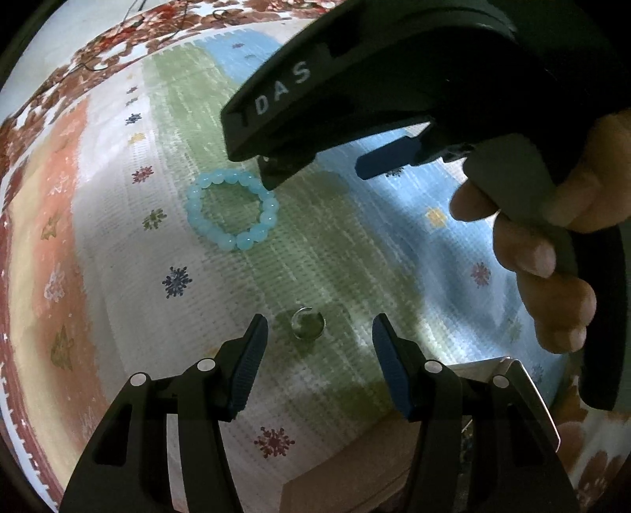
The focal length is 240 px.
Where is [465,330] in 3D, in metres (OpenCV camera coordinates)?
(0.108, 0.051, 0.150)

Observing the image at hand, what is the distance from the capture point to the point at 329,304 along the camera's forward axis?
0.148 meters

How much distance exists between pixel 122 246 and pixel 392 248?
205 mm

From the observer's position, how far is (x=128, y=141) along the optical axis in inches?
6.92

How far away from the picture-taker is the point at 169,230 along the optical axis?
150 millimetres

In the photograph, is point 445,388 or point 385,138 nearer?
point 445,388

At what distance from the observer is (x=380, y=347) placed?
0.107 meters

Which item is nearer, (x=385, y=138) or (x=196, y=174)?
(x=196, y=174)

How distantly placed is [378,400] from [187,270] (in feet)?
0.485

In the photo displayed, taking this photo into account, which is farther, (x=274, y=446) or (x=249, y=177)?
(x=249, y=177)

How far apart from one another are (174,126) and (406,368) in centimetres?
27.7

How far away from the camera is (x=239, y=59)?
0.247 metres

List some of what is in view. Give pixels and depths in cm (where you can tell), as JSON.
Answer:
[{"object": "small shiny ring", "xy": [307, 325]}, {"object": "light blue bead bracelet", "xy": [244, 240]}, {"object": "striped patterned cloth", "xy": [315, 245], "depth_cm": 16.0}]

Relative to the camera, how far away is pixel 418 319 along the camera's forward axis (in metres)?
0.151

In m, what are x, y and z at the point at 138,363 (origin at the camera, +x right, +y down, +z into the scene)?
(-0.117, 0.066, 0.114)

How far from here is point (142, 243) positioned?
0.144 metres

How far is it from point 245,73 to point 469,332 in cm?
36.6

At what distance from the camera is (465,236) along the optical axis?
17.8cm
